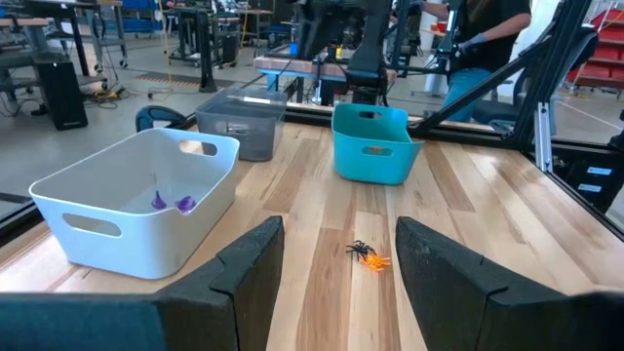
Coming at the black spider at [358, 248] from the side nearest the gripper: is that from the left or right in the image?
(A) right
(B) left
B
To push the white rectangular plastic bin at [120, 237] out of the shot without it ever being centred, should the camera turn left or right?
(A) right
(B) left
A
